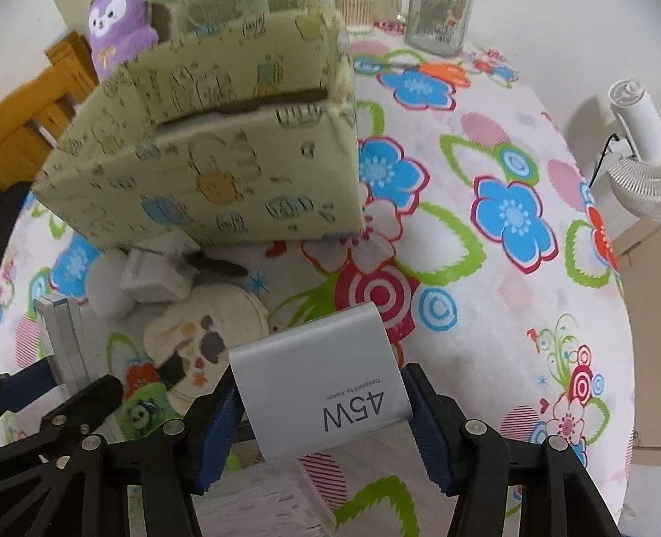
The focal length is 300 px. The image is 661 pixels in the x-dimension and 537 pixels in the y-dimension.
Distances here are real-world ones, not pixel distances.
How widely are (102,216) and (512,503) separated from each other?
0.315 m

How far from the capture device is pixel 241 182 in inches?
5.03

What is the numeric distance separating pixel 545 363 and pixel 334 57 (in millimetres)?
229

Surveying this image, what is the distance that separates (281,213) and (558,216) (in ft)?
0.741

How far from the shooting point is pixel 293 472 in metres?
0.124

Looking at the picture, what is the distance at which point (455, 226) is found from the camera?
0.193 metres

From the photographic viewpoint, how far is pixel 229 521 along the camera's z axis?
10.2cm

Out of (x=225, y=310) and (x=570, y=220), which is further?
(x=570, y=220)

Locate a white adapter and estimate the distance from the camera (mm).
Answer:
(159,276), 155 mm

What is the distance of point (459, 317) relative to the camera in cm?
16.8

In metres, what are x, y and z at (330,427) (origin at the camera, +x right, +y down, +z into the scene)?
(0.000, 0.052, 0.089)

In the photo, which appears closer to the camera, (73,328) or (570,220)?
(73,328)

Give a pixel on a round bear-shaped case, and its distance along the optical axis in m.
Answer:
(212, 334), 0.155 m

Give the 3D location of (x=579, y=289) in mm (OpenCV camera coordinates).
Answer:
(194, 11, 171)

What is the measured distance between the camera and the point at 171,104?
216 millimetres

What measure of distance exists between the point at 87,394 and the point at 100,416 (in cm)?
1.2

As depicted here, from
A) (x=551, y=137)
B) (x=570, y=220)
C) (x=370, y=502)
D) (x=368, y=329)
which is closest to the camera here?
(x=368, y=329)

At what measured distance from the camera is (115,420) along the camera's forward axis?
144 millimetres

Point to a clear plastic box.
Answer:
(270, 518)

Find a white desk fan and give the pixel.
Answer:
(651,165)

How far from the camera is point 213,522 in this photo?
0.100 metres
